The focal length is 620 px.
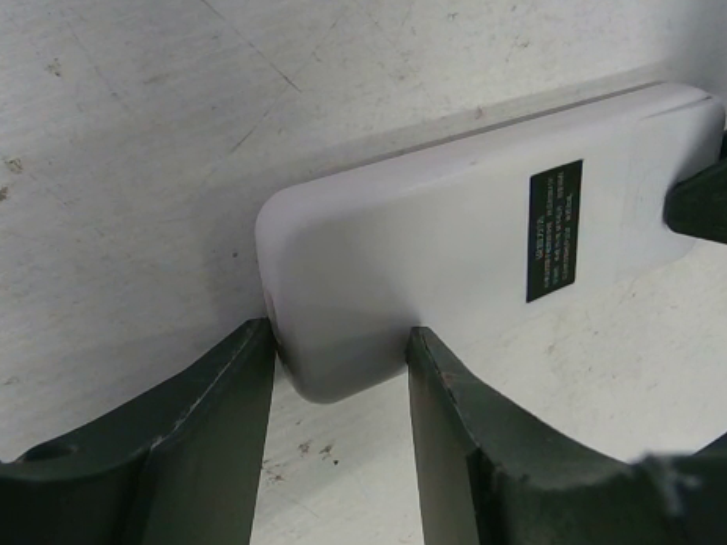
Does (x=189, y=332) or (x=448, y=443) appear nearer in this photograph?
(x=448, y=443)

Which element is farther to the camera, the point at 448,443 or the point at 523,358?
the point at 523,358

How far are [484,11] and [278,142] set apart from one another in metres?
0.058

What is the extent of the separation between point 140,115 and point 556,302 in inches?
4.59

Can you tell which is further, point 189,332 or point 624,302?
point 624,302

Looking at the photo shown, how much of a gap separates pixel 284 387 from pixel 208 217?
52mm

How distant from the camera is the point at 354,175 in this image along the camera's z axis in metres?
0.134

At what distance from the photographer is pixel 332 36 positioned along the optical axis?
0.427 ft

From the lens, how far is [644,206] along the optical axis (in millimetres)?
171

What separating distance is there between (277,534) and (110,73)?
13.5cm

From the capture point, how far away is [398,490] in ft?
0.654

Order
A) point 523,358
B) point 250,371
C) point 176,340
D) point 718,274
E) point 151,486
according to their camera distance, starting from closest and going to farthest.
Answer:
1. point 151,486
2. point 250,371
3. point 176,340
4. point 523,358
5. point 718,274

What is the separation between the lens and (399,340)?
0.149 meters

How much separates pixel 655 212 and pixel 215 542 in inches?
5.69

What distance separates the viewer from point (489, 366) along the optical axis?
0.194 m

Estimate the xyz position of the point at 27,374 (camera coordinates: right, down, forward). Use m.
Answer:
(-0.071, 0.022, 0.129)

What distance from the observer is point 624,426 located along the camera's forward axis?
0.246 m

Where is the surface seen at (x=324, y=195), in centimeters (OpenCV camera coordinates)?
(-0.8, -1.6, 12.8)

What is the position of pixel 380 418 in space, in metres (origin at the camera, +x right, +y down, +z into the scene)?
(0.005, 0.043, 0.182)

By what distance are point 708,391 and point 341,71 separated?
22.6 cm

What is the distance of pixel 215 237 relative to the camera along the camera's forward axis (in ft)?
0.447

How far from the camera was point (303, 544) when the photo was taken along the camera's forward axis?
0.189 metres

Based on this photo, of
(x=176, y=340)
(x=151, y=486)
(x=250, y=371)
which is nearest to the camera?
(x=151, y=486)
